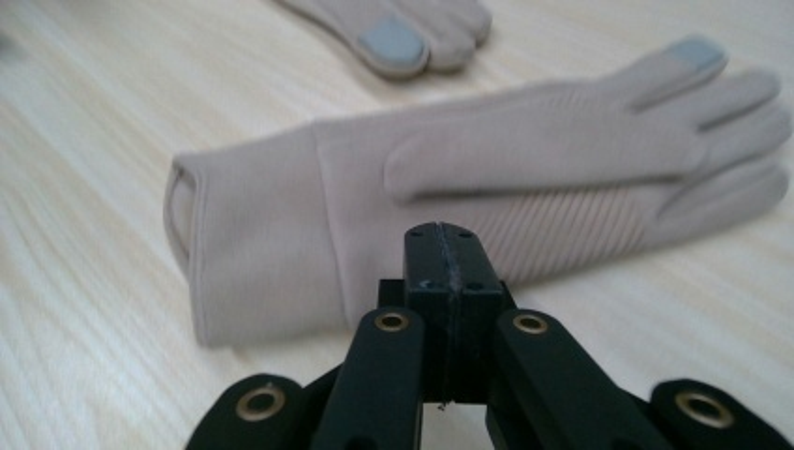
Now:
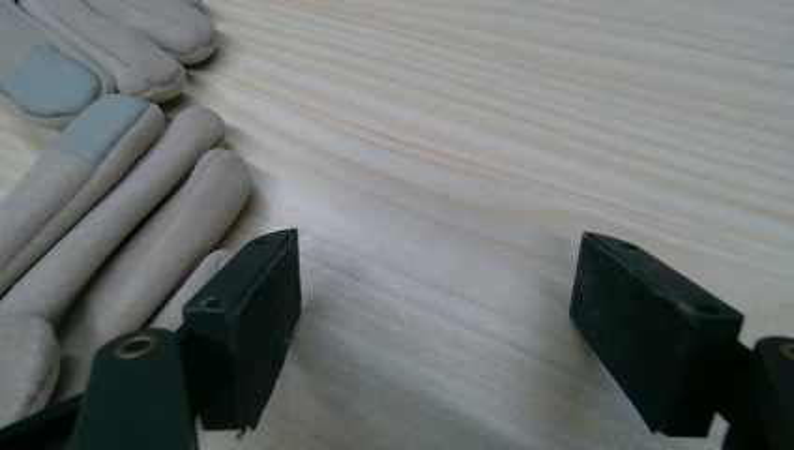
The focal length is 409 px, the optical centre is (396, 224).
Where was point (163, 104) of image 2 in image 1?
[448, 68]
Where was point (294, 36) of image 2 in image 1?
[545, 34]
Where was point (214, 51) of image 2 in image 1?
[482, 35]
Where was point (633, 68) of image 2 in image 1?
out of view
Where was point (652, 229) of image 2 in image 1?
out of view
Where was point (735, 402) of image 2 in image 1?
on the gripper
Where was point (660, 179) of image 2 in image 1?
out of view
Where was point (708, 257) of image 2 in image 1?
out of view
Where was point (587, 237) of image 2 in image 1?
on the gripper
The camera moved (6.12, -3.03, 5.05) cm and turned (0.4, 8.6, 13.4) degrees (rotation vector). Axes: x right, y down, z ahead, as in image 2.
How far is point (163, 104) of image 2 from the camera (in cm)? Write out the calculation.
Same point in image 1: (448, 68)
Lens distortion: small
Without the rotation = (448, 68) rotated by (-0.4, -8.6, -13.4) degrees = (350, 71)
Parallax in x = 350 - 163 = 187 px
Pixels from centre = 350 - 396 = -46 px
Depth = (focal length * move right - pixels from centre * move ahead) / parallax = (409 * 6.12 - (-46) * 5.05) / 187 = (2503.08 - (-232.3)) / 187 = 2735.38 / 187 = 14.6 cm
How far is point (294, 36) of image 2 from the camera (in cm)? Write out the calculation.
Same point in image 1: (545, 34)
Lens distortion: small
Without the rotation = (545, 34) rotated by (-0.4, -8.6, -13.4) degrees = (434, 22)
Parallax in x = 434 - 294 = 140 px
Pixels from centre = 434 - 396 = 38 px
Depth = (focal length * move right - pixels from centre * move ahead) / parallax = (409 * 6.12 - 38 * 5.05) / 140 = (2503.08 - 191.9) / 140 = 2311.18 / 140 = 16.5 cm
